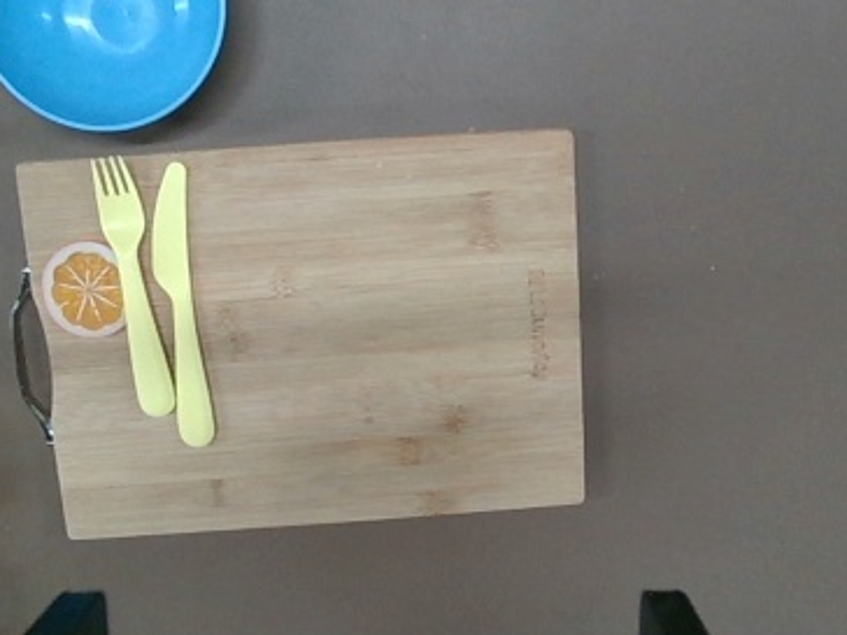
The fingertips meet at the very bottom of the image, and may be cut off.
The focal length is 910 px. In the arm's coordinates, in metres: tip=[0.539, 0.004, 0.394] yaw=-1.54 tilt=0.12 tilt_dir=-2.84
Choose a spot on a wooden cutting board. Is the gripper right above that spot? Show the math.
Wooden cutting board: pixel (387, 289)
Where the gripper would land: (395, 247)
Gap right in the image ≈ -0.005 m
Gap up in the image ≈ -0.026 m
Image right, in the arm's axes = (cos(yaw), sin(yaw)) = (cos(-1.54), sin(-1.54)) = (0.031, -1.000)
Image up, in the arm's axes = (-sin(yaw), cos(yaw)) = (1.000, 0.031)
Move = gap right × image right + gap up × image up = -0.005 × (0.031, -1.000) + (-0.026) × (1.000, 0.031) = (-0.026, 0.004) m
Goal = tip + move = (0.539, 0.004) + (-0.026, 0.004) = (0.513, 0.008) m
Distance to move = √((-0.026)² + 0.004²) = 0.026 m
Lined up (within 0.02 m)? 0.026 ≥ 0.02, so no
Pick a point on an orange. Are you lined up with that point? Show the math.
Orange: pixel (82, 282)
Where the gripper would land: (395, 247)
Gap right in the image ≈ -0.186 m
Gap up in the image ≈ -0.016 m
Image right, in the arm's axes = (cos(yaw), sin(yaw)) = (cos(-1.54), sin(-1.54)) = (0.031, -1.000)
Image up, in the arm's axes = (-sin(yaw), cos(yaw)) = (1.000, 0.031)
Move = gap right × image right + gap up × image up = -0.186 × (0.031, -1.000) + (-0.016) × (1.000, 0.031) = (-0.022, 0.186) m
Goal = tip + move = (0.539, 0.004) + (-0.022, 0.186) = (0.517, 0.190) m
Distance to move = √((-0.022)² + 0.186²) = 0.187 m
Lined up (within 0.02 m)? 0.187 ≥ 0.02, so no
